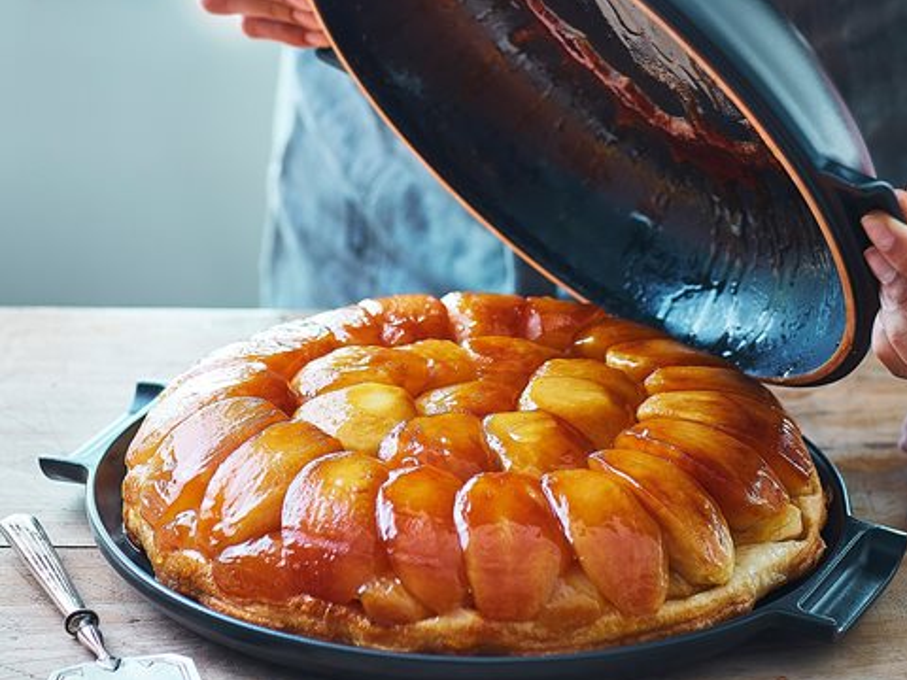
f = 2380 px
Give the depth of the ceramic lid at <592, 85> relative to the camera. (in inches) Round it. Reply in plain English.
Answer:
Seen from the camera, the ceramic lid at <592, 85> lies at a depth of 42 inches.
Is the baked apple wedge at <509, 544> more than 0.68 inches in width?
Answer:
yes
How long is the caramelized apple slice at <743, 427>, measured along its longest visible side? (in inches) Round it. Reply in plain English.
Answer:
Taking its longest dimension, the caramelized apple slice at <743, 427> measures about 3 inches.
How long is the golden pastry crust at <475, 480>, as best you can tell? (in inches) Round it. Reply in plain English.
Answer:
In real life, the golden pastry crust at <475, 480> is about 11 inches long.
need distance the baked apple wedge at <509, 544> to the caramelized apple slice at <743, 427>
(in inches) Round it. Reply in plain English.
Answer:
Measured point to point, the baked apple wedge at <509, 544> and the caramelized apple slice at <743, 427> are 6 inches apart.
